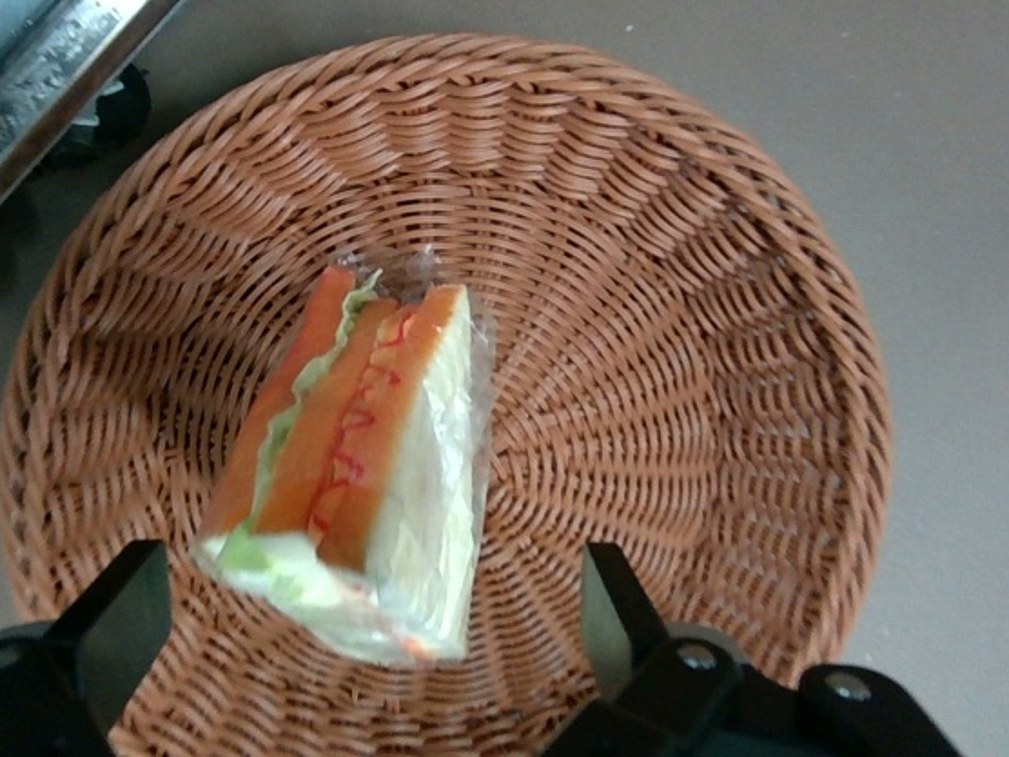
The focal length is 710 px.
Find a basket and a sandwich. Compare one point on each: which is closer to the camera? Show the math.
Basket: at (683, 340), depth ≈ 27.0 cm
Sandwich: at (363, 458), depth ≈ 16.6 cm
Compare the depths: 16.6 < 27.0
Closer: sandwich
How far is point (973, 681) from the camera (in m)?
0.320
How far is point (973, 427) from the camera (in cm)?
30.4
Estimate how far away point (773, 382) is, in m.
0.255
